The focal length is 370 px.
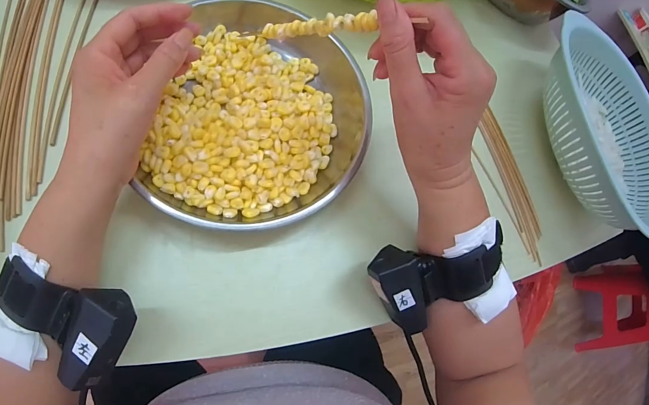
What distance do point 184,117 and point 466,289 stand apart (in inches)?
9.95

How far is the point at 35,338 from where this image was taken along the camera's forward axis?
154 millimetres

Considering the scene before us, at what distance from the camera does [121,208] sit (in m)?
0.25

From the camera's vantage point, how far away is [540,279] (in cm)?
116.6

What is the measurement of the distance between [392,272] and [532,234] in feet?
0.74

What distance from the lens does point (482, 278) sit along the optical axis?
246mm

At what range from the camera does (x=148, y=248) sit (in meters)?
0.25

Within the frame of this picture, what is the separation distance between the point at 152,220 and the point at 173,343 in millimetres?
96

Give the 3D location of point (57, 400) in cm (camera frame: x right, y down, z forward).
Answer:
(-16.4, 13.0, 16.2)

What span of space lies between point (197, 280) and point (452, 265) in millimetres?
187

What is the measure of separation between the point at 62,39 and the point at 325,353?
0.52 metres

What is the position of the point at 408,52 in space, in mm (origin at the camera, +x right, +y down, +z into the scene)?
(49, -82, 189)

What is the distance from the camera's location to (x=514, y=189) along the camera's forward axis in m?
0.38

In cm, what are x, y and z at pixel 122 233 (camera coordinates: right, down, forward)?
(-15.2, 2.4, 24.9)

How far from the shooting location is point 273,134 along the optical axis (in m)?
0.29

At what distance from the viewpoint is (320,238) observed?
0.977ft

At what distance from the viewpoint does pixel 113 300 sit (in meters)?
0.17
